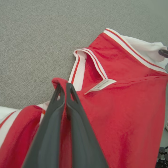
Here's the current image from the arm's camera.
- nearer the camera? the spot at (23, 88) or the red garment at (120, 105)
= spot at (23, 88)
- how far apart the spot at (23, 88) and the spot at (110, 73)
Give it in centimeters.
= 14.0
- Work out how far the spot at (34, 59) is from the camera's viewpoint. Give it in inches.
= 6.6
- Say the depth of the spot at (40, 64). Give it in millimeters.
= 167
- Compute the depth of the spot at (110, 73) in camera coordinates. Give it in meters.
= 0.201
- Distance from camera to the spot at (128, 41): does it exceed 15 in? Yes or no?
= No
